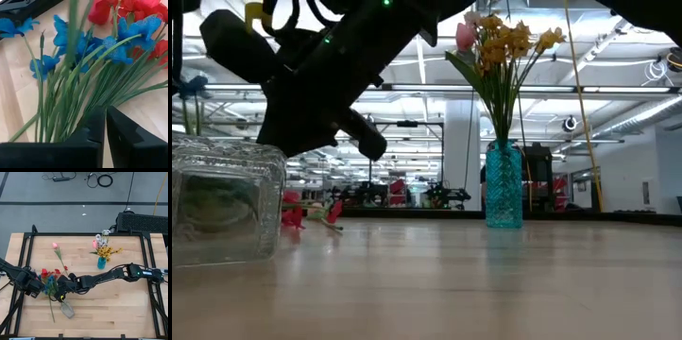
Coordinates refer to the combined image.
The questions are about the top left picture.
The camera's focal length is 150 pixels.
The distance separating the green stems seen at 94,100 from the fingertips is 4.9 centimeters.
